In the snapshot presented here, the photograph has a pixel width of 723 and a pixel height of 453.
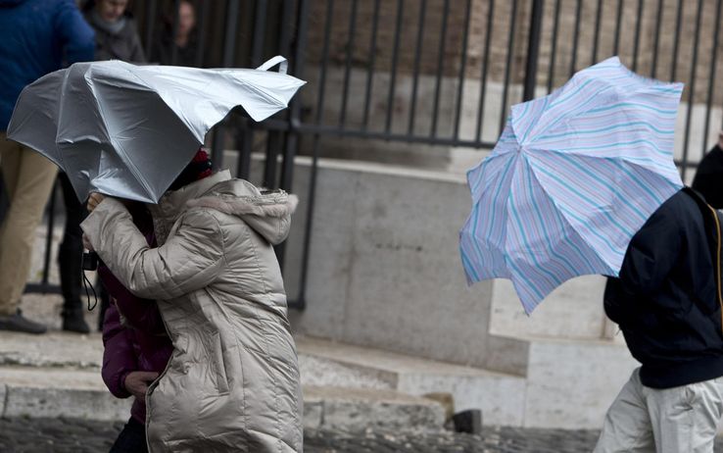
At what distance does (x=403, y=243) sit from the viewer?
15.8 m

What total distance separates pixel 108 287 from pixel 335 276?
29.0ft

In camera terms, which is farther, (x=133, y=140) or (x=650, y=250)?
(x=650, y=250)

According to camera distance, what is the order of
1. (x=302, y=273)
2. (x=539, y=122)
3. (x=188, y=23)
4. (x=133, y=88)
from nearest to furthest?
(x=133, y=88) < (x=539, y=122) < (x=302, y=273) < (x=188, y=23)

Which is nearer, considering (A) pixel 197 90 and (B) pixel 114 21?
(A) pixel 197 90

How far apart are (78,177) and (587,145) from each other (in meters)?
1.85

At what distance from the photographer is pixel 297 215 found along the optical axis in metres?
16.6

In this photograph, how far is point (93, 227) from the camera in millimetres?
7293

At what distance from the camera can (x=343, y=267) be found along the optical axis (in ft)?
53.2

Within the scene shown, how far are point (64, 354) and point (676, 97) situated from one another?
5642mm

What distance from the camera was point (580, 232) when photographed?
8.14 m

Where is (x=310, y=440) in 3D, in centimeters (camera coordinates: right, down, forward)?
(-24, 102, 1290)

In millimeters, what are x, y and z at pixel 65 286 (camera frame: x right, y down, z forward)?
(-1594, 324, 14617)

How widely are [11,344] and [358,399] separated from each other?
1750 mm

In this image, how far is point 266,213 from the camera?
7375 millimetres

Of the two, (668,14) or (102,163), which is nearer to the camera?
(102,163)

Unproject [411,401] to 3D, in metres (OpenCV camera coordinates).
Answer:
(0.26, 0.91, 14.06)

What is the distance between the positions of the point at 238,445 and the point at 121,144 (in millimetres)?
852

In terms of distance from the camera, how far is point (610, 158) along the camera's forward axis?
27.3 ft

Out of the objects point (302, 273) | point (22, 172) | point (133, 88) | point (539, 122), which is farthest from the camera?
point (302, 273)

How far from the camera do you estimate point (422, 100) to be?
19.1 metres

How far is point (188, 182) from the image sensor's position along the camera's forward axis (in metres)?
7.50

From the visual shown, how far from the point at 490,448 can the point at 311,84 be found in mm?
6782
